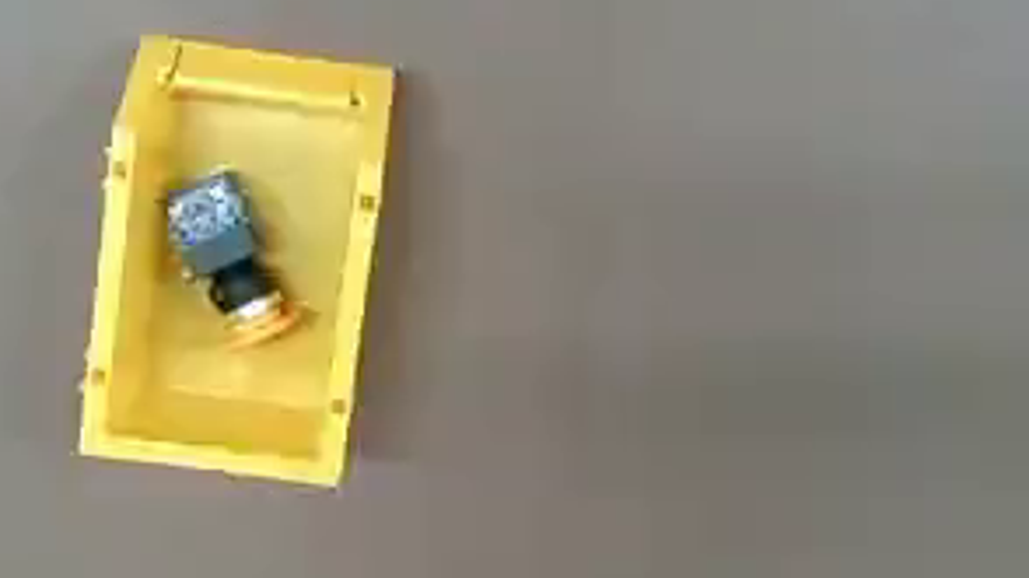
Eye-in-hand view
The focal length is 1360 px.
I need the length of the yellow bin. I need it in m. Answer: 0.184
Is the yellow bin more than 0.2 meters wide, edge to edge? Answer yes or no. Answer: no
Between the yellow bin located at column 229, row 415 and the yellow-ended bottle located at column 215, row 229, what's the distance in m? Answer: 0.089
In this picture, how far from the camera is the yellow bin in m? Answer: 0.633
